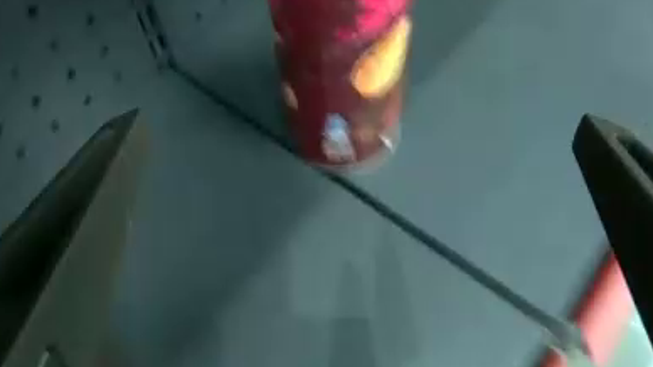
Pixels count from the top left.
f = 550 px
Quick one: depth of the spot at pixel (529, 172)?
Approx. 32.3 cm.
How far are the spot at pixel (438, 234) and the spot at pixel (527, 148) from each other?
Approx. 8.0 cm.
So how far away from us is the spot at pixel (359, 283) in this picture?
Approx. 29.6 cm.
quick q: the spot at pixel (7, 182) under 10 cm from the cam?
No.
